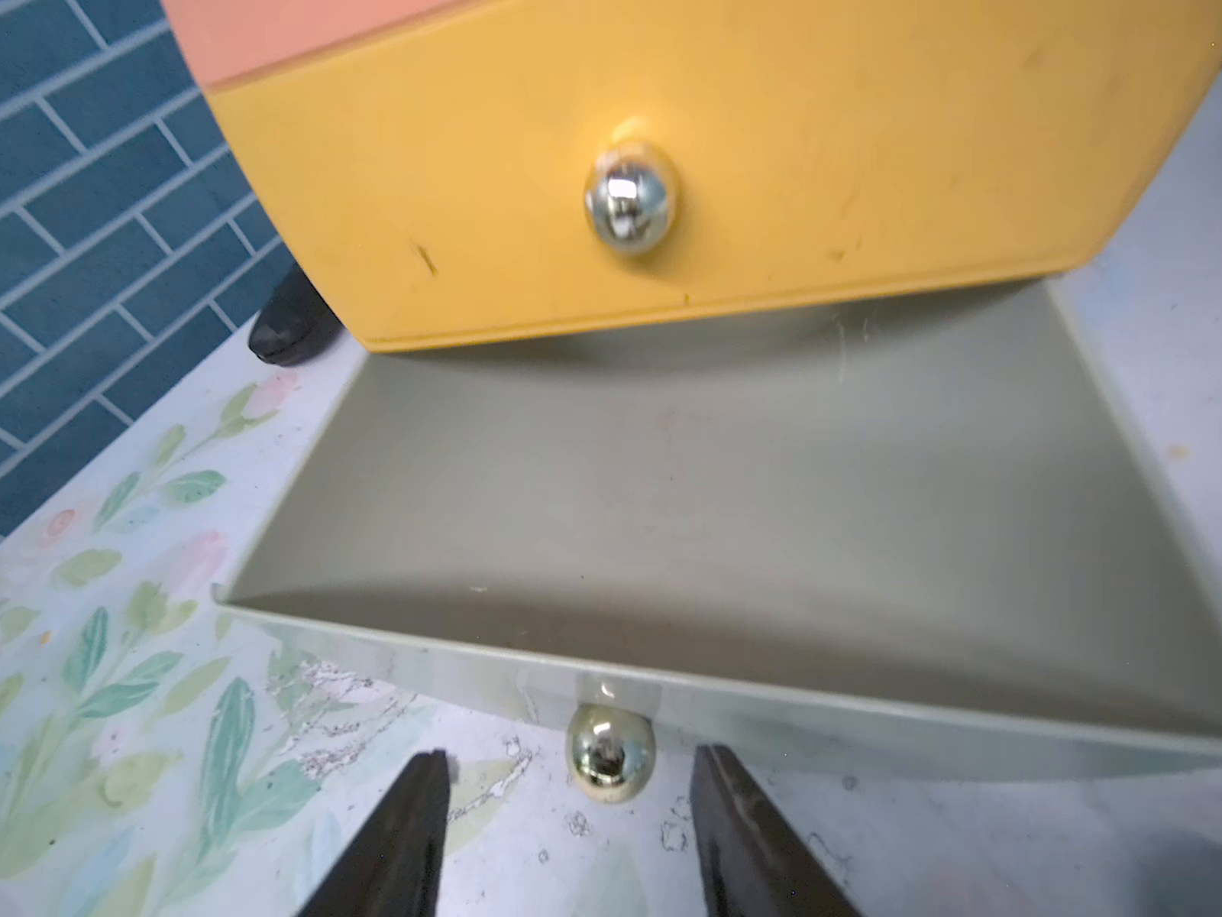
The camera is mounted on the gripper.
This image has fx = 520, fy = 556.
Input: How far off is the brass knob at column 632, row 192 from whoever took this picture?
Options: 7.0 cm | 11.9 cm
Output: 11.9 cm
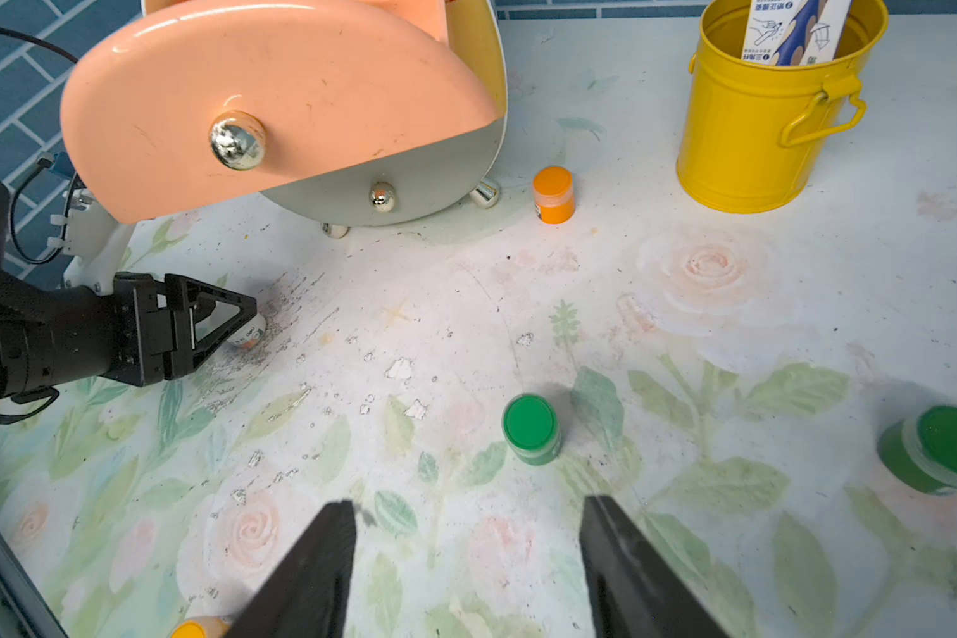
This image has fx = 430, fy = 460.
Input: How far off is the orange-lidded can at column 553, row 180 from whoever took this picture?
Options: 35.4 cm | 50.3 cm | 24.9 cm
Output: 35.4 cm
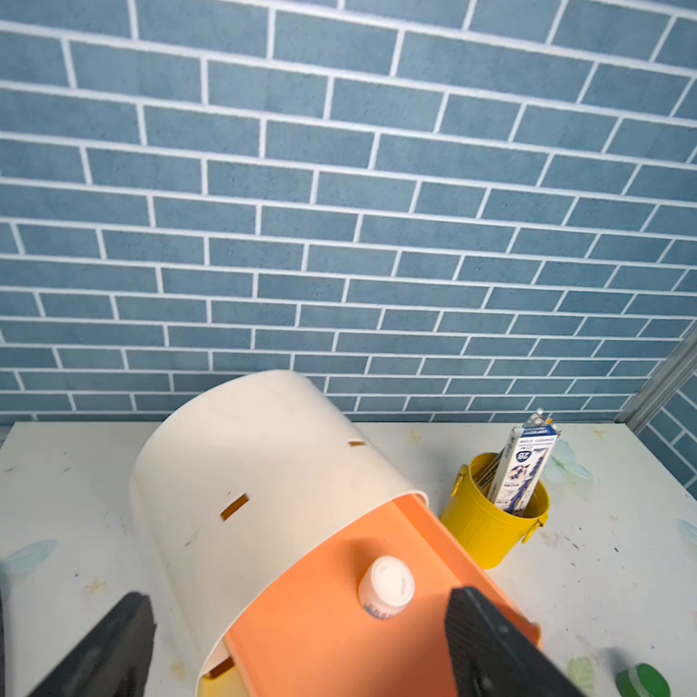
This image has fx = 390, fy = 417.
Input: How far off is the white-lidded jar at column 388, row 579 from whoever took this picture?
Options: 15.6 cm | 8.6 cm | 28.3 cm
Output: 28.3 cm
